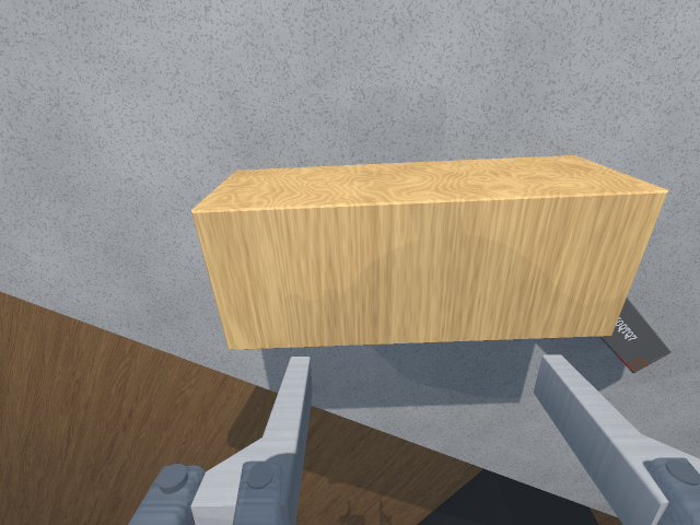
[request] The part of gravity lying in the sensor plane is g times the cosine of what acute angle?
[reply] 62 deg
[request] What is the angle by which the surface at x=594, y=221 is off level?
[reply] 0 deg
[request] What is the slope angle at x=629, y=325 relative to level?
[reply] 0 deg
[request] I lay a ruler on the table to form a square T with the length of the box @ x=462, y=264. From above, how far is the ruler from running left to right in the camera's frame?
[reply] 88 deg
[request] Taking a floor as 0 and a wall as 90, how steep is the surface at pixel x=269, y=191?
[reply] 90 deg
